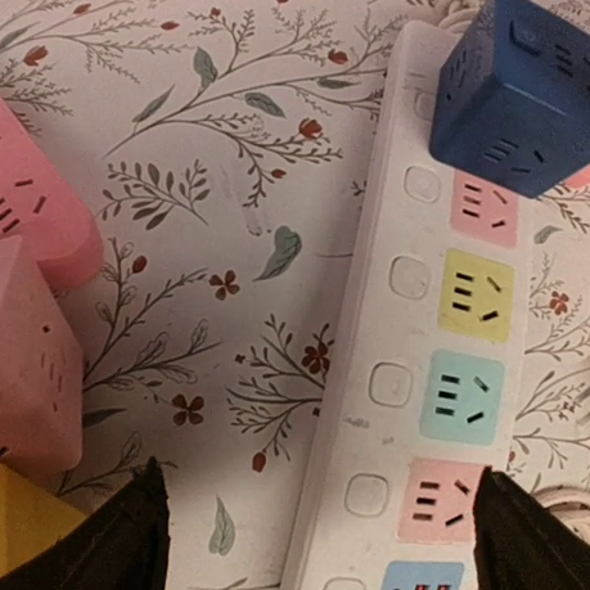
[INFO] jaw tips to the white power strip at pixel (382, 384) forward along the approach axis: 6.0 centimetres
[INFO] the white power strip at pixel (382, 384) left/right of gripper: right
